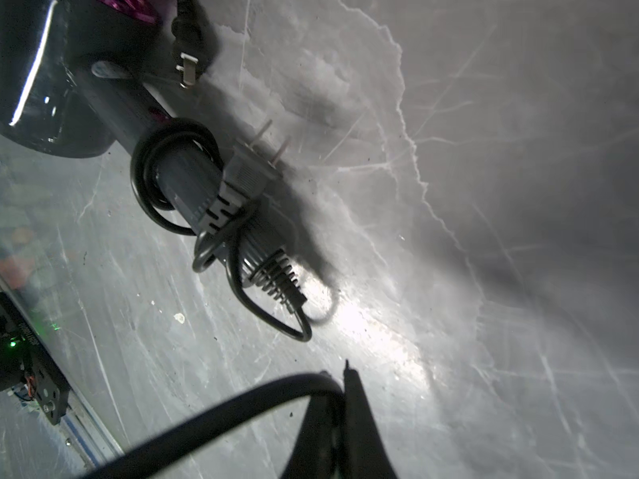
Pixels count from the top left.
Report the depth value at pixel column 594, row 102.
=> About 9.8cm
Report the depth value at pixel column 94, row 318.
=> About 31.1cm
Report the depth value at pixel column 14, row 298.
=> About 41.6cm
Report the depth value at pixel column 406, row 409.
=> About 15.2cm
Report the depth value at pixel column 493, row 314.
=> About 12.5cm
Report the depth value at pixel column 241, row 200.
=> About 13.1cm
